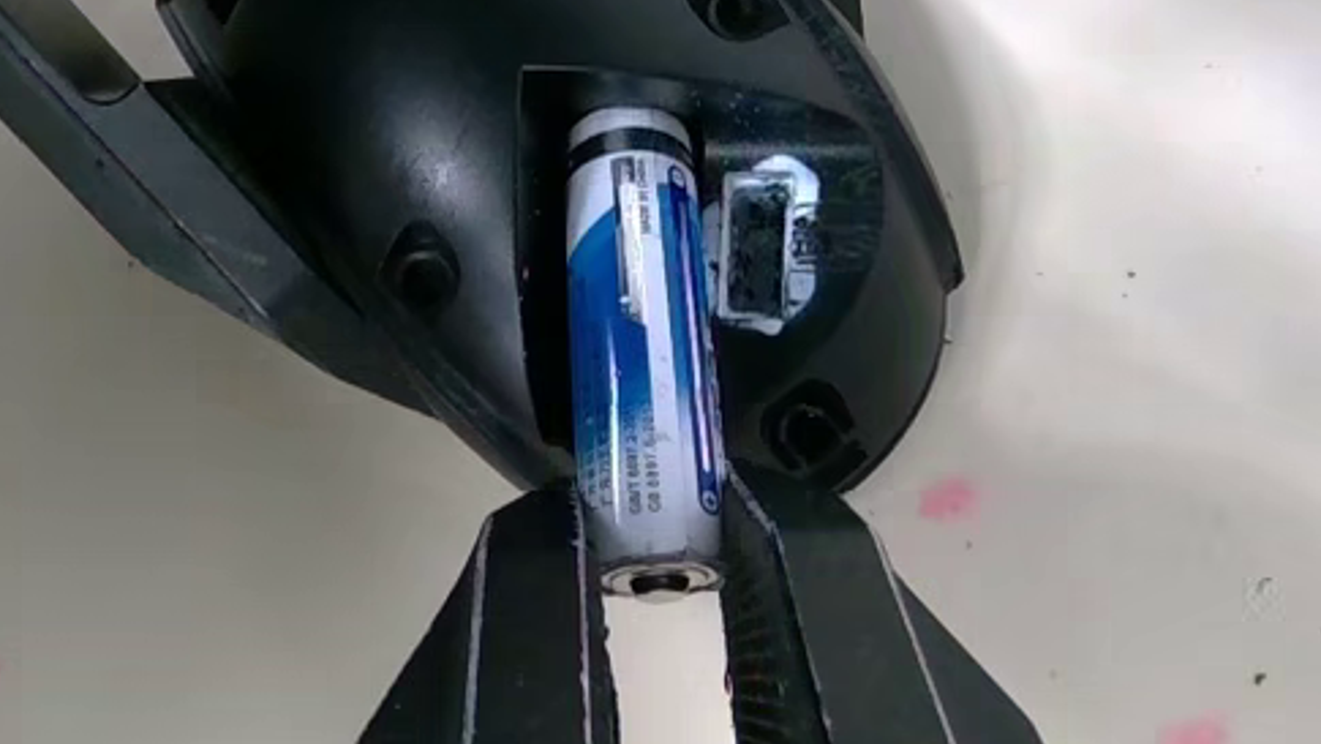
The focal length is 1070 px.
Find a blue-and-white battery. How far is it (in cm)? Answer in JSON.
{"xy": [649, 461], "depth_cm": 9.4}
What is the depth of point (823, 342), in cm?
11.0
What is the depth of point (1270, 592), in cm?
11.8
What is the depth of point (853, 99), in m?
0.10
